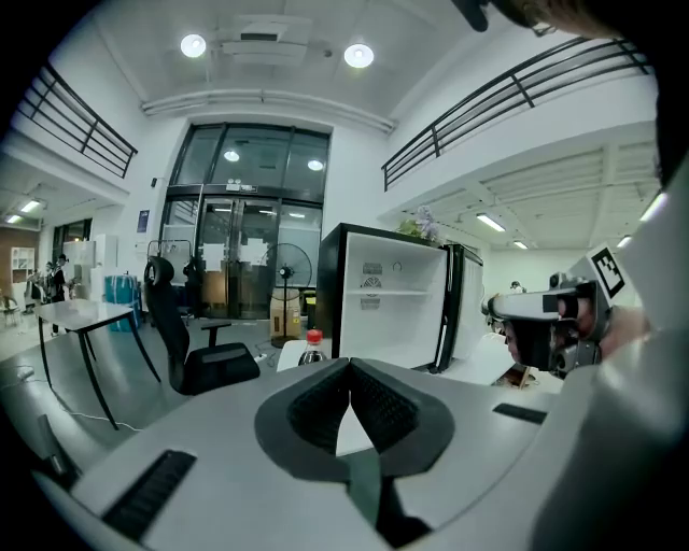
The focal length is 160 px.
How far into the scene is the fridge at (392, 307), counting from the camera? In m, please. 0.704 m
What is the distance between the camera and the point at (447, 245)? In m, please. 0.521 m
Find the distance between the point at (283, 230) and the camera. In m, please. 3.137 m
